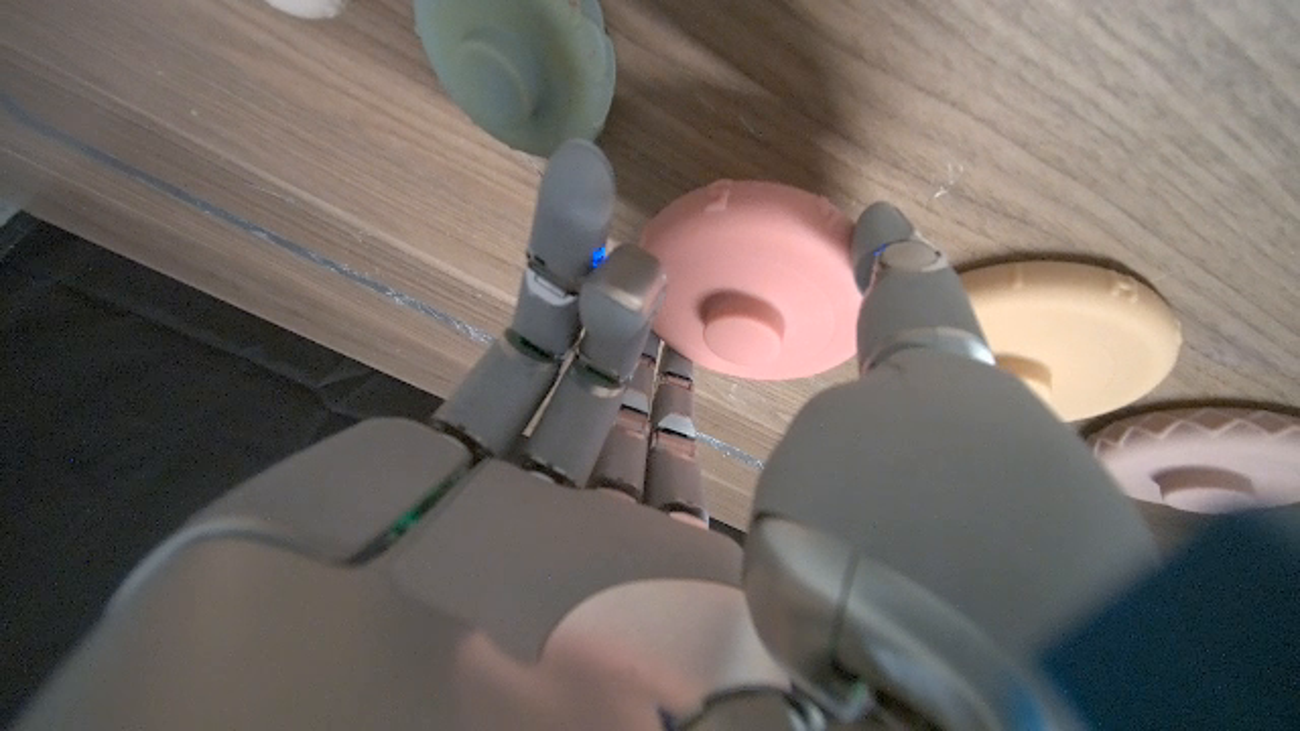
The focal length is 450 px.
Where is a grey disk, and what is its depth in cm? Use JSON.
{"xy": [516, 61], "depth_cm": 13.2}
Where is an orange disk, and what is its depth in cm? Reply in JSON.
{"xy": [1077, 336], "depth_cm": 15.7}
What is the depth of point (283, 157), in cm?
25.2
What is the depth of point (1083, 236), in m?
0.145
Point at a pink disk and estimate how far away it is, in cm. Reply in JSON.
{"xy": [748, 285], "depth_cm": 13.0}
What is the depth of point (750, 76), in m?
0.138
